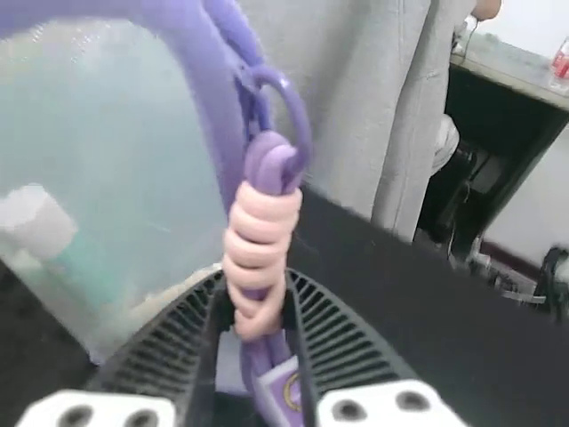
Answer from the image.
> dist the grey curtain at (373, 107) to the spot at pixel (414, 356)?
approximately 12.1 in
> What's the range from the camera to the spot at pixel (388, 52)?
approximately 18.1 in
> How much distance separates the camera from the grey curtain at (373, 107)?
approximately 19.4 in
